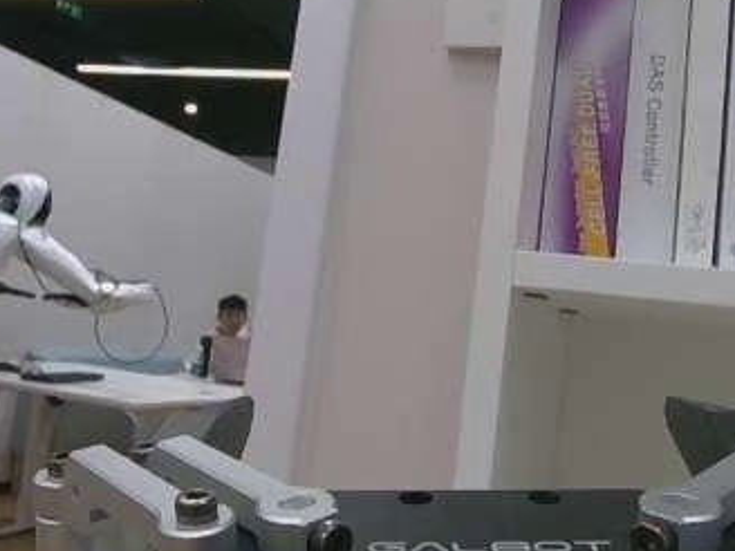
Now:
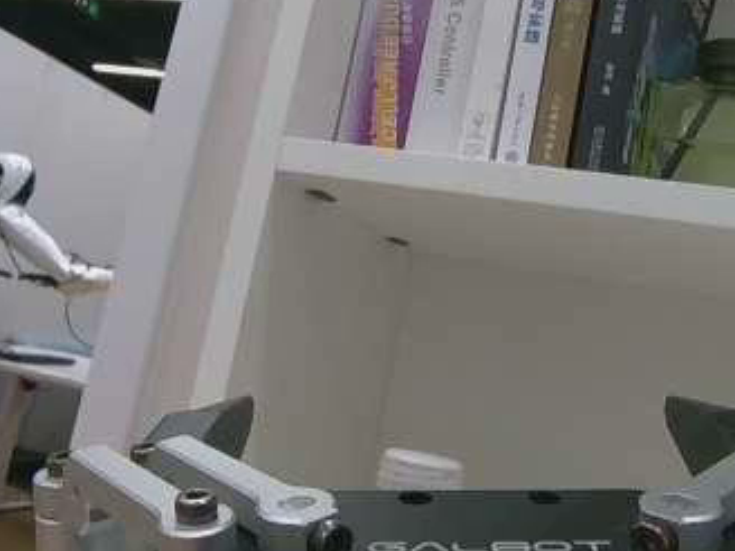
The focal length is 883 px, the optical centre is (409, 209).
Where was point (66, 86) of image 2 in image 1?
[66, 97]
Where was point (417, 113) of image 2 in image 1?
[626, 204]
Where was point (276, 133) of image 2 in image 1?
[508, 251]
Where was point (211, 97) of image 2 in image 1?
[335, 161]
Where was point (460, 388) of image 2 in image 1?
[633, 451]
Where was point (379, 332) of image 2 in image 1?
[554, 404]
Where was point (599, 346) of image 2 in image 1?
out of view
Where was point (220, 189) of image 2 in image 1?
[354, 256]
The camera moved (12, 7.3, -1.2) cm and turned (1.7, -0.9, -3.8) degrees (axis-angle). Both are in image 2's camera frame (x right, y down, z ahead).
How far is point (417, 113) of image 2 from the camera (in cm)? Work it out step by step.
Same point in image 1: (626, 204)
Lens distortion: small
Corrected for the turn = (626, 204) rotated by (-1.7, 0.9, 3.8) degrees = (640, 245)
Shift in x = 640 − 417 = 223 px
Pixels from centre = 640 − 409 = 231 px
Depth = (focal length × move right − pixels from centre × move ahead) ÷ shift = (883 × 12 − 231 × (-1.2)) ÷ 223 = (10596 − (-277.2)) ÷ 223 = 10873.2 ÷ 223 = 48.8 cm
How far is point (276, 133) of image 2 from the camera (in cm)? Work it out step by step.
Same point in image 1: (508, 251)
Lens distortion: small
Corrected for the turn = (508, 251) rotated by (-1.7, 0.9, 3.8) degrees = (518, 284)
Shift in x = 518 − 276 = 242 px
Pixels from centre = 518 − 409 = 109 px
Depth = (focal length × move right − pixels from centre × move ahead) ÷ shift = (883 × 12 − 109 × (-1.2)) ÷ 242 = (10596 − (-130.8)) ÷ 242 = 10726.8 ÷ 242 = 44.3 cm
